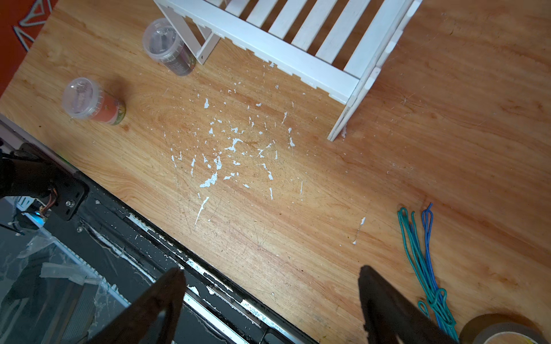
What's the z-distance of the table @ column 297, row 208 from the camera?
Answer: ~31.6 centimetres
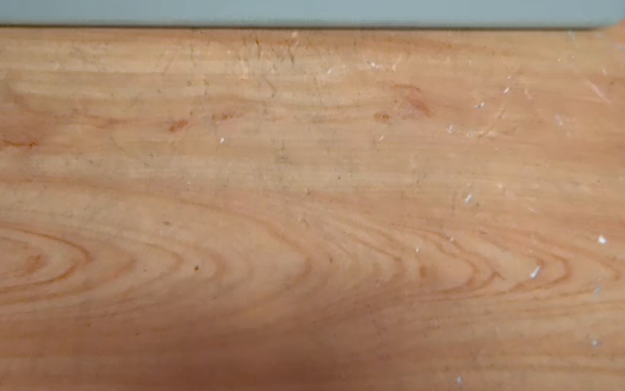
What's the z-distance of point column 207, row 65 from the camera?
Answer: ~25.2 centimetres
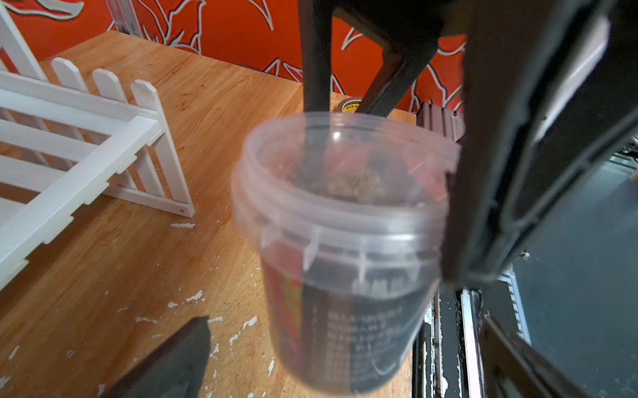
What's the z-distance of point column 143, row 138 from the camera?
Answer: ~24.4 centimetres
